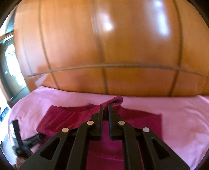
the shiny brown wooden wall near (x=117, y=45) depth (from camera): 12.2in
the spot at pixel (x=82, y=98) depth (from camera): 17.3in
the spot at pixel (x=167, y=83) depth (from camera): 13.4in
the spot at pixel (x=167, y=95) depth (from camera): 14.8in
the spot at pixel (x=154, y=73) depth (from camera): 13.2in
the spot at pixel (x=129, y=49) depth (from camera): 12.1in
